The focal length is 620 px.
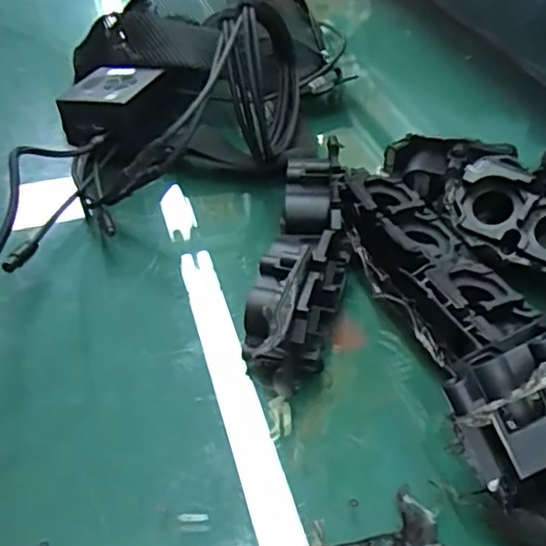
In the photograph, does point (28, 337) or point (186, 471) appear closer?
point (186, 471)

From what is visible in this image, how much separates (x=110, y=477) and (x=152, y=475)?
0.075ft

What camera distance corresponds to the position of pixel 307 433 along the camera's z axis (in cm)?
39.8

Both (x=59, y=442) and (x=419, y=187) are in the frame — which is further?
(x=419, y=187)

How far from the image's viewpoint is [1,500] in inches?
13.22

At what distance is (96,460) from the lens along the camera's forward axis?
34.9 cm

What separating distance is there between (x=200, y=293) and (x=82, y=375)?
1.20 m

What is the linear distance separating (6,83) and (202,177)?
259 mm

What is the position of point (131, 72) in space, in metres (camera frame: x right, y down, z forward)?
(-0.128, -0.181, 0.564)

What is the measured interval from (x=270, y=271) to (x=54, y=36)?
96.7 cm

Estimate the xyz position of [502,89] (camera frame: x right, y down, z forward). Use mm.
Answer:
(321, -256, 847)

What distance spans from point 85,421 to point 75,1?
991 millimetres

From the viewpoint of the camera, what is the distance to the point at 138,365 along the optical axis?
0.40 meters

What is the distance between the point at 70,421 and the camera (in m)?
0.37

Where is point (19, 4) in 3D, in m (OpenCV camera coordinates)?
(-0.439, -0.467, 1.090)

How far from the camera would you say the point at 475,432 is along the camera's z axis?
0.907 ft

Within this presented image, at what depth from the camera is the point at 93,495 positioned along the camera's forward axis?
0.33 meters

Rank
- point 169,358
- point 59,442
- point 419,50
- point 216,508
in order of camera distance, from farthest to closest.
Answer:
point 419,50 → point 169,358 → point 59,442 → point 216,508

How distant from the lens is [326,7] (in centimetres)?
113.6

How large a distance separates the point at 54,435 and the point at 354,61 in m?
1.16

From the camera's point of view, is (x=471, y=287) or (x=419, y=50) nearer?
(x=471, y=287)

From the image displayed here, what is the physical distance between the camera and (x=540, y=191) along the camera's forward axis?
42.0cm

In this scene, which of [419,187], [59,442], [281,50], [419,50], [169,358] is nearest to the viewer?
[59,442]
